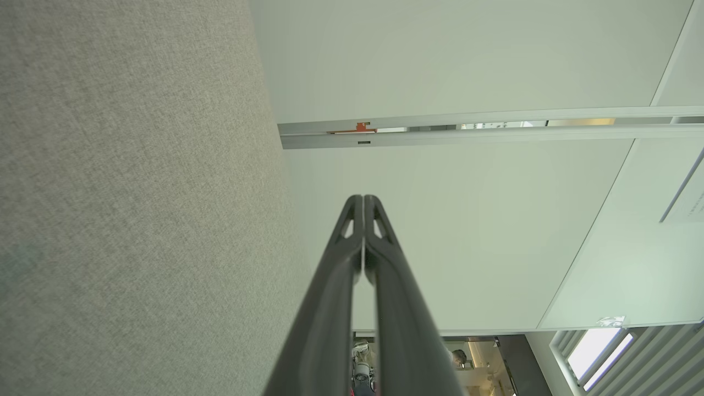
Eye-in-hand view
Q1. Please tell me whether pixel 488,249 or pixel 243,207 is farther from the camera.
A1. Pixel 488,249.

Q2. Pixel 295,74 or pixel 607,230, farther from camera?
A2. Pixel 607,230.

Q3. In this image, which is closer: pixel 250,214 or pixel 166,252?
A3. Pixel 166,252.

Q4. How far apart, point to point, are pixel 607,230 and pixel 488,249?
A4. 37.7 cm.

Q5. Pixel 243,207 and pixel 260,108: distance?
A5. 13.1 cm.

